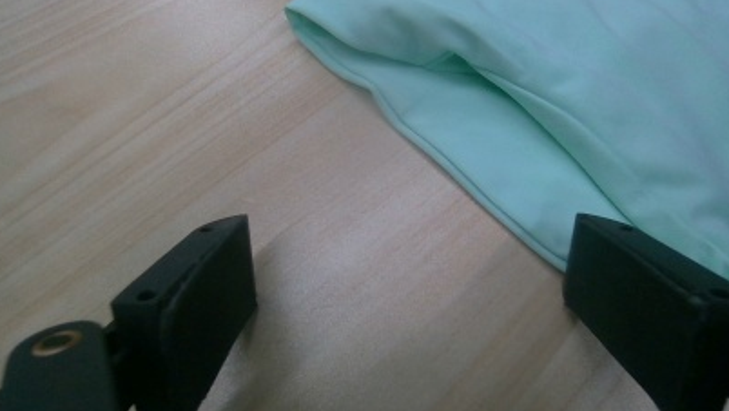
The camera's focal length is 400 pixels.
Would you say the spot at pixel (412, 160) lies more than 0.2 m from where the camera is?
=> No.
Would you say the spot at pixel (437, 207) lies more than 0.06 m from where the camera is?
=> Yes.
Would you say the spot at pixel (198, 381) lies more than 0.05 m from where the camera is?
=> Yes.
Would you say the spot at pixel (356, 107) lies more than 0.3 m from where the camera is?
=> No.
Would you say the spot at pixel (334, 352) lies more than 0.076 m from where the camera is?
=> Yes.
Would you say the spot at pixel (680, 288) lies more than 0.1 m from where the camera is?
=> No.
